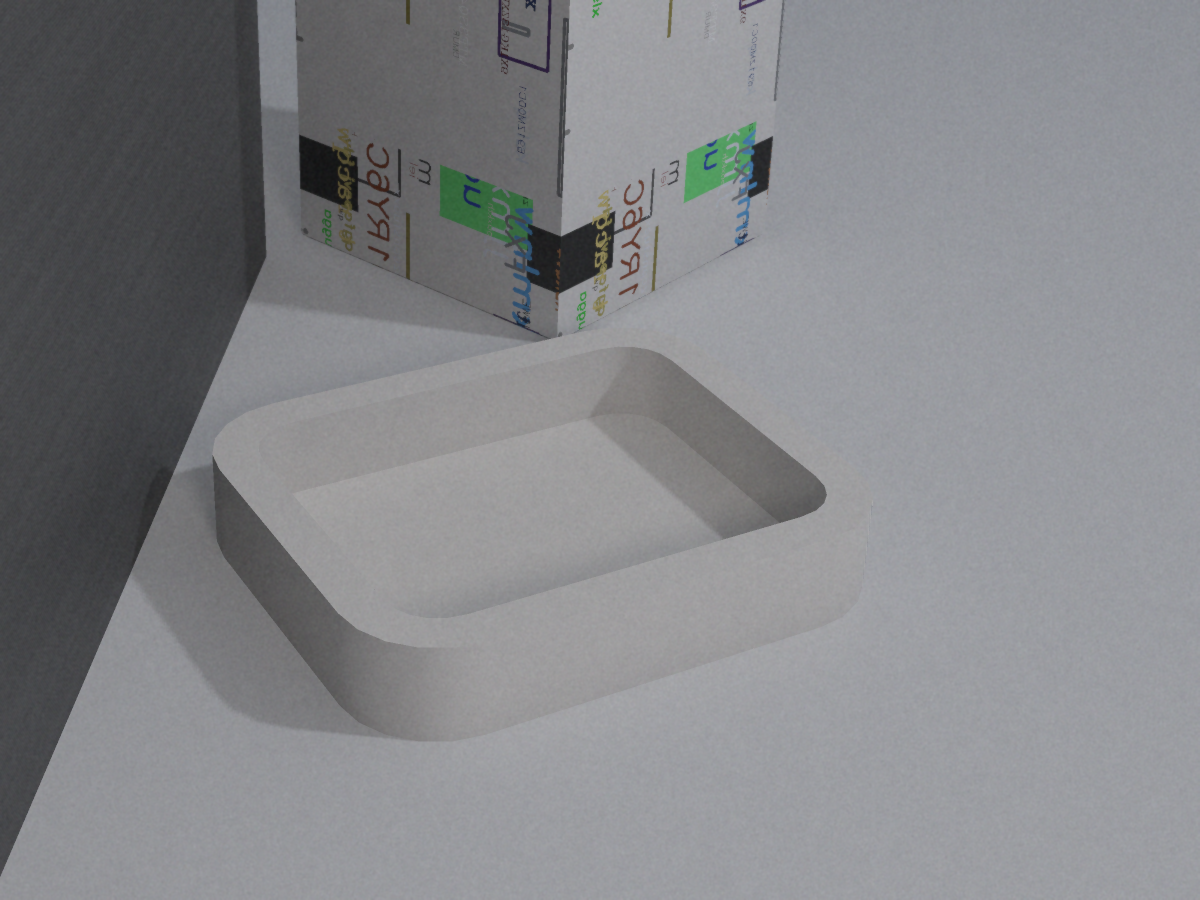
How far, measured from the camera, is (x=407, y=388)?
0.38 m

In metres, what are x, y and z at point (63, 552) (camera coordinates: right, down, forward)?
(-0.076, 0.014, 0.313)

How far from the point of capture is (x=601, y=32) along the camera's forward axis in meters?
0.40

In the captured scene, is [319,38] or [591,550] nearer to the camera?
[591,550]

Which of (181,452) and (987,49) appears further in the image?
(987,49)

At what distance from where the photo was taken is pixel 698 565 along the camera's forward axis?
333 millimetres

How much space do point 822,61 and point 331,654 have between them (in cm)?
29.2

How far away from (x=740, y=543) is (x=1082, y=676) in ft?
0.19

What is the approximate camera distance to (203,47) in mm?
383

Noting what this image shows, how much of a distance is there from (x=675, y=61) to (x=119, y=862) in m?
0.20

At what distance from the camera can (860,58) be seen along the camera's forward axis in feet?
1.87

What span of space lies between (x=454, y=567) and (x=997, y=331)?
14.1 cm

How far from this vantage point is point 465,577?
352 millimetres

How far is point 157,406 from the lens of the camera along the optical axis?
365 mm

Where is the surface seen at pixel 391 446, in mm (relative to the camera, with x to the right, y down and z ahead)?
(-35, -1, 377)

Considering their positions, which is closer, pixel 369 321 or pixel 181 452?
pixel 181 452

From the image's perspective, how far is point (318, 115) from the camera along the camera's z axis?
0.45m
